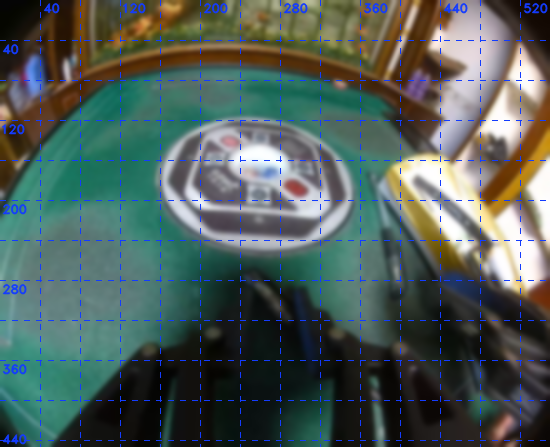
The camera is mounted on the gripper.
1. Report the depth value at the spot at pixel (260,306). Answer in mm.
Around 128 mm
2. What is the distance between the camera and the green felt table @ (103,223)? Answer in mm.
Around 136 mm
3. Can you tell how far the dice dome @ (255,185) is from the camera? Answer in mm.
Around 180 mm
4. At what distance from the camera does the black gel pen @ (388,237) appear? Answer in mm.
Around 174 mm
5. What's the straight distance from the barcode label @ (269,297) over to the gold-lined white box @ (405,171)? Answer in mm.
Around 198 mm
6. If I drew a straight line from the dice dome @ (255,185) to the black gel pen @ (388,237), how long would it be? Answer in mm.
Around 130 mm
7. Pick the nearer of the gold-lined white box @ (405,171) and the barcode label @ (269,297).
The barcode label
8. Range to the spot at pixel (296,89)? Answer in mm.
Around 350 mm
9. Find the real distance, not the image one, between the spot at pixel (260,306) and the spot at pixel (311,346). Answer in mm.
Around 60 mm
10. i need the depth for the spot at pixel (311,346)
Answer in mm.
Around 72 mm
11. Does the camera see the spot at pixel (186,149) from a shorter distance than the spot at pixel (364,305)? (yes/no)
No
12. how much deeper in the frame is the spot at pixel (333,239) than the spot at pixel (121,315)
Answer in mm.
Around 60 mm
